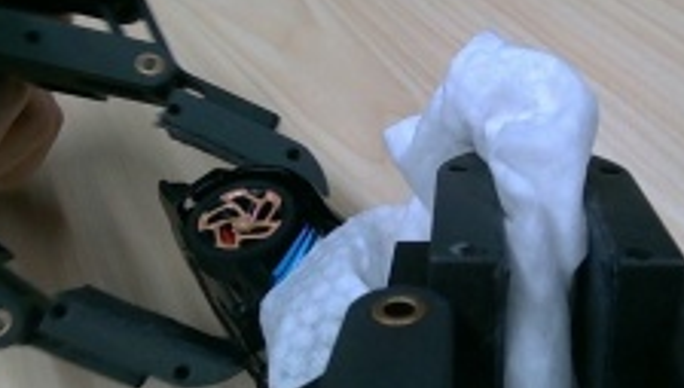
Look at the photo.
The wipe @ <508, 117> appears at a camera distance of 0.09 metres.
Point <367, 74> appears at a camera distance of 0.26 metres.
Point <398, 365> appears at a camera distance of 0.06 metres.
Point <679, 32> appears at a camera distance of 0.23 metres.
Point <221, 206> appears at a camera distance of 0.15 metres.
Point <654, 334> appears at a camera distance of 0.07 metres.
